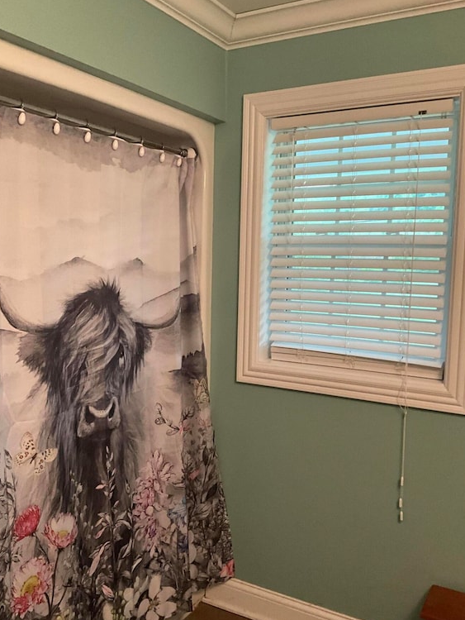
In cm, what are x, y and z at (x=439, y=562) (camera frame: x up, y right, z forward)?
(-84, 69, 198)

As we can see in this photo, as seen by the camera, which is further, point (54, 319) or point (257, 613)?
point (257, 613)

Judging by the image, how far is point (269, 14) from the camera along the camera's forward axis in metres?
2.09

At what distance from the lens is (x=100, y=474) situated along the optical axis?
186cm

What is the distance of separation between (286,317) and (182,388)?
0.47m

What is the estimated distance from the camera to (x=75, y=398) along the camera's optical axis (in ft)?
5.85

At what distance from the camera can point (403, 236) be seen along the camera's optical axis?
6.57 ft

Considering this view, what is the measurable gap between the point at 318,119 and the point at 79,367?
1181 mm

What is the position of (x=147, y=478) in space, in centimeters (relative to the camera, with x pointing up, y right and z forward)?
(-58, -29, 206)

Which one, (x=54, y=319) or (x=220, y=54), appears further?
(x=220, y=54)

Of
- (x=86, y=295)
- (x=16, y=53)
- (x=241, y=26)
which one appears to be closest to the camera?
(x=16, y=53)

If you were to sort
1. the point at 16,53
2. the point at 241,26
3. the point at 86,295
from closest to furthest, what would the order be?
the point at 16,53 < the point at 86,295 < the point at 241,26

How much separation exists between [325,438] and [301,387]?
0.20 m

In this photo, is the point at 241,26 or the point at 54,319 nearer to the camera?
the point at 54,319

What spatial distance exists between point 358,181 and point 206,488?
128 centimetres

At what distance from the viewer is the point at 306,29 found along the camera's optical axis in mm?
2071

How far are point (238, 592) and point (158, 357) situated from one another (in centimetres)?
103

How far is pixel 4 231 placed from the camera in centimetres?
154

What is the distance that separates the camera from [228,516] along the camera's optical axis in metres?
2.38

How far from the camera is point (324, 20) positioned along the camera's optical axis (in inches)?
79.6

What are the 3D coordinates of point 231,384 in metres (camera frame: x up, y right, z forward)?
(-0.29, 0.00, 2.34)

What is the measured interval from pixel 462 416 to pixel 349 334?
458mm

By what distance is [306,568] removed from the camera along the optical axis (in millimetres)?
2225
